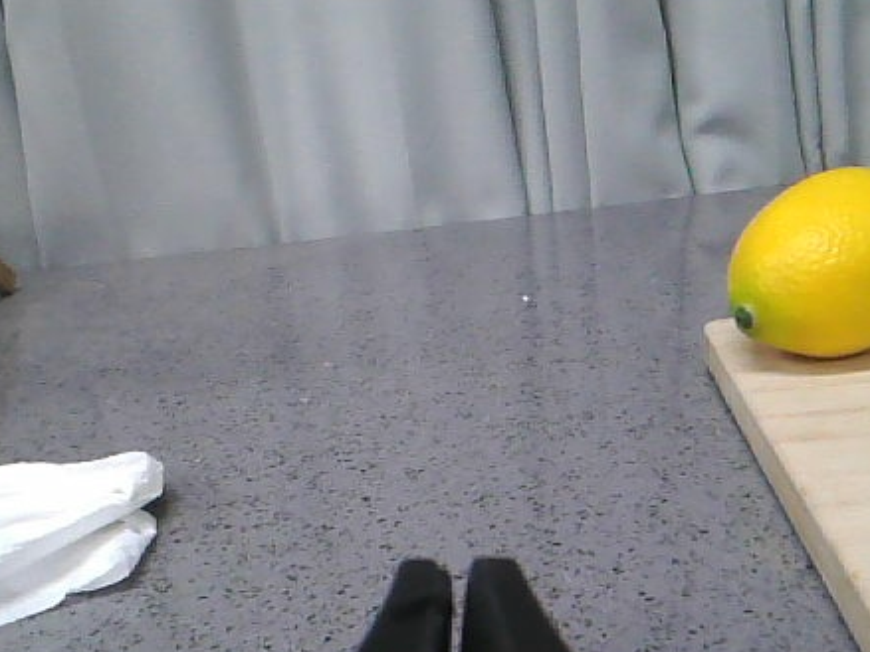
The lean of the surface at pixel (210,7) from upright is 2 deg.
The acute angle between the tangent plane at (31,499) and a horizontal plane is 12 deg.
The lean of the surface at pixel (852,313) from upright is 12 deg.
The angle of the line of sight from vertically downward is 71 deg.
